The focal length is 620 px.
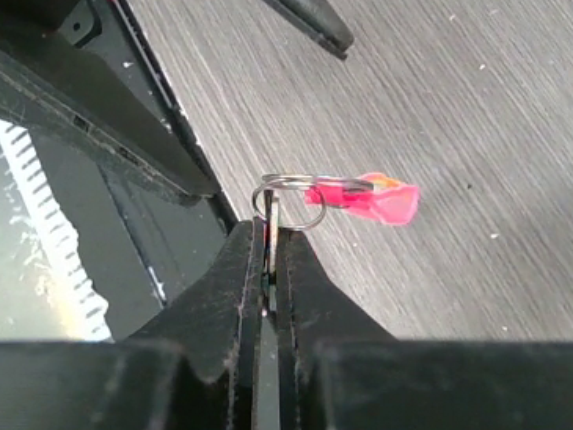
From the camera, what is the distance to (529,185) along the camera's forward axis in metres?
0.331

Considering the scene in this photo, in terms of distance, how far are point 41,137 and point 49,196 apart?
44 millimetres

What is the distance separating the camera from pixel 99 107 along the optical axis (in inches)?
6.32

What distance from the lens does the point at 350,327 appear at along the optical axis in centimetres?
8.5

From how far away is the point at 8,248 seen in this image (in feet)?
1.466

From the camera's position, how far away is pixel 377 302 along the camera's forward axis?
1.173 feet

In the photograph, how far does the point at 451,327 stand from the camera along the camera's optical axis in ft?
1.127

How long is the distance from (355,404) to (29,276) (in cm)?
44.8

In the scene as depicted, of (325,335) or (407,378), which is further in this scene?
(325,335)

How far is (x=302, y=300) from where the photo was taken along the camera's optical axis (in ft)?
0.312

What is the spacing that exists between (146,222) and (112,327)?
7.3cm

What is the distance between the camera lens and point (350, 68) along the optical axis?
0.366m

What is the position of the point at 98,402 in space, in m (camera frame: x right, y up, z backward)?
(-0.010, -0.010, -0.033)

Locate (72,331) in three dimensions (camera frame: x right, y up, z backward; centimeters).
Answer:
(-14.6, -7.9, -42.5)

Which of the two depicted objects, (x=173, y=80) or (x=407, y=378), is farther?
(x=173, y=80)

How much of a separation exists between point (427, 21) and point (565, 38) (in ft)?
0.248

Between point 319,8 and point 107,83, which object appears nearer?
point 319,8

